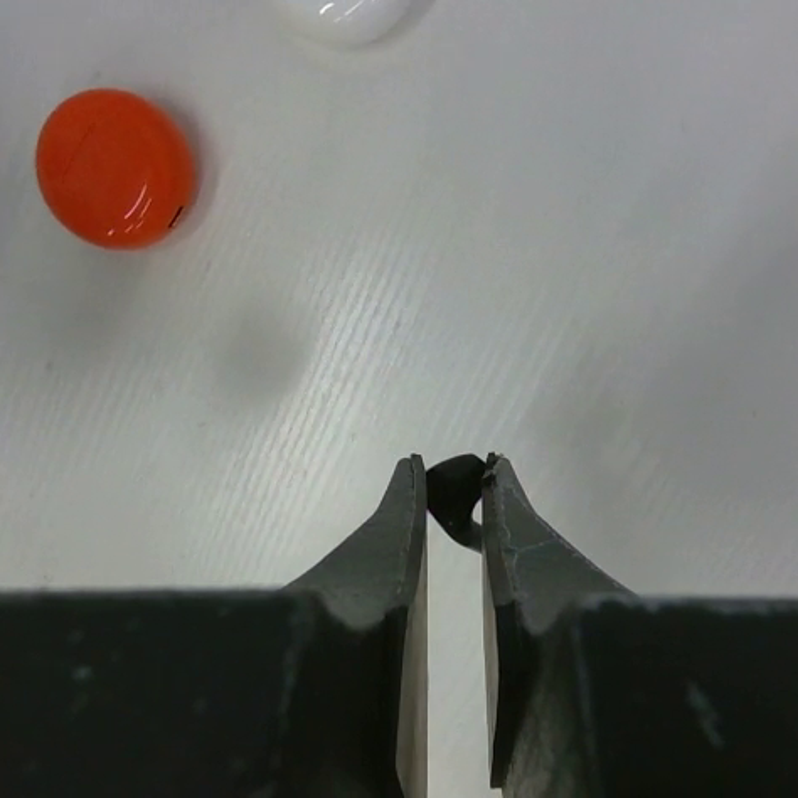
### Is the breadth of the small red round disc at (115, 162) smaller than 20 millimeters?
No

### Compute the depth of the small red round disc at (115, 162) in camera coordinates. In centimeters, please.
20

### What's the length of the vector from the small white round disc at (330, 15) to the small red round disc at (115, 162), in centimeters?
8

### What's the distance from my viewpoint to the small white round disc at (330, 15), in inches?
7

